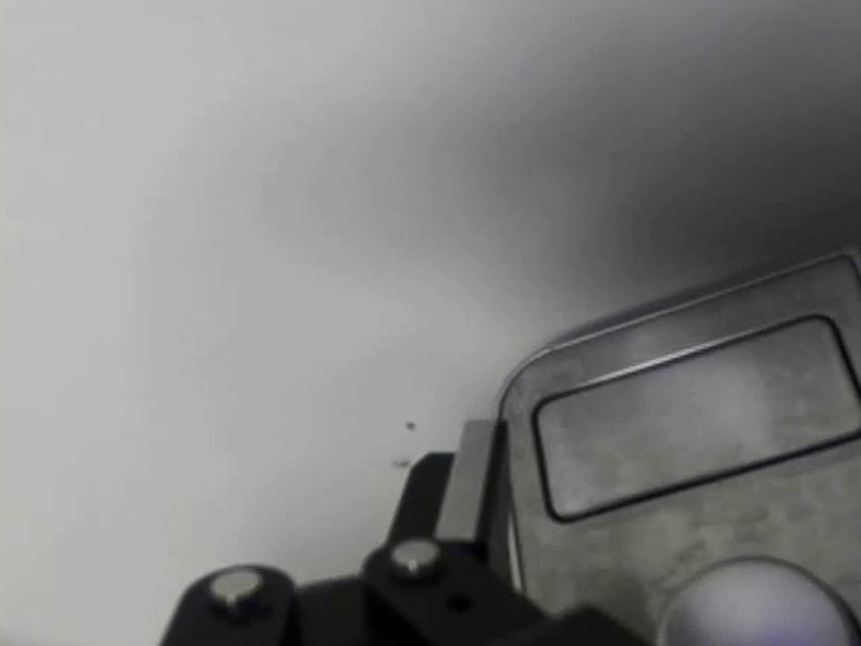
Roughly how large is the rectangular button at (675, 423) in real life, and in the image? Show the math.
True size ≈ 5.9 cm
Endpoints: (541, 464), (850, 371)
Size in the image = √((850 - 541)² + (464 - 371)²) = 323 px
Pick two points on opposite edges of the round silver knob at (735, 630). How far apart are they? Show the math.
True size ≈ 3.0 cm
Endpoints: (659, 630), (860, 630)
Size in the image = 860 - 659 = 201 px
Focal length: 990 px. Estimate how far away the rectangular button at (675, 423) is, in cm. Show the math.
Distance = focal length · true size / size in the image = 990 · 5.9 / 323 = 18.1 cm
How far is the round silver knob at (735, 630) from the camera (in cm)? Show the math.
Distance = focal length · true size / size in the image = 990 · 3.0 / 201 = 14.8 cm
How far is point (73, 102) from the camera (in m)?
0.15
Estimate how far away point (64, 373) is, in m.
0.21
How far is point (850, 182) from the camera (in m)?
0.20
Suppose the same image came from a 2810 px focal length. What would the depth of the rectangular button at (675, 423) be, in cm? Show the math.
Distance = focal length · true size / size in the image = 2810 · 5.9 / 323 = 51.3 cm
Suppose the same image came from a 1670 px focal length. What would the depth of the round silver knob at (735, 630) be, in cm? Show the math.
Distance = focal length · true size / size in the image = 1670 · 3.0 / 201 = 24.9 cm
